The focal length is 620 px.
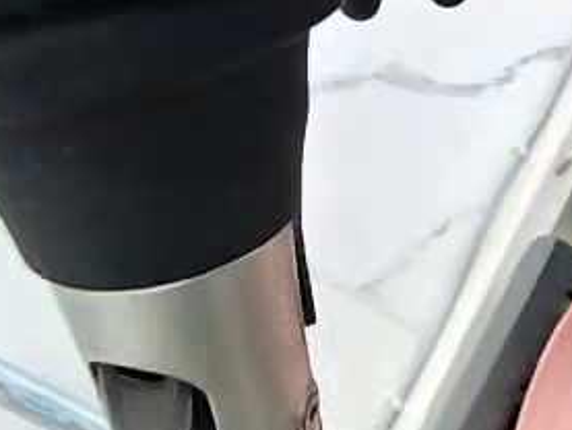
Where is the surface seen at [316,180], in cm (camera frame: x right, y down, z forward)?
(2.5, -2.7, 50.5)

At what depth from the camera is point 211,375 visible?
0.065 meters

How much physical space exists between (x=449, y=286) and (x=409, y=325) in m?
0.043

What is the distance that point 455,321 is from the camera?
1.615 ft

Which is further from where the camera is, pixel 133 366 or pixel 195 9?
pixel 133 366

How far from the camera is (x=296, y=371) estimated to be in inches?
2.80

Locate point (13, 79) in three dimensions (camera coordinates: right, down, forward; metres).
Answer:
(-0.018, -0.009, 0.044)

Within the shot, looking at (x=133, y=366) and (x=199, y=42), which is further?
(x=133, y=366)

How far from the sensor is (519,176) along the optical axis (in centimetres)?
48.9

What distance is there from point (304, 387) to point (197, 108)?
0.128 ft

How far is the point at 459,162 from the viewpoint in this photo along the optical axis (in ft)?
1.619

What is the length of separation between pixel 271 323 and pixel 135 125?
1.01 inches

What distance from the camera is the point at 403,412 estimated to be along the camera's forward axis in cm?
49.7

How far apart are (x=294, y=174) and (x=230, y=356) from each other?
0.019 meters

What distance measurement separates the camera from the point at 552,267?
12.08 inches

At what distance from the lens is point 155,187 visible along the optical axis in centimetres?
5.2

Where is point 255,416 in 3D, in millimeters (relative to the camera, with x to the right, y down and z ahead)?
(-3, 21, 71)

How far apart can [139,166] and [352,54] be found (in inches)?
18.75

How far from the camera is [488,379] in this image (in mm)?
311
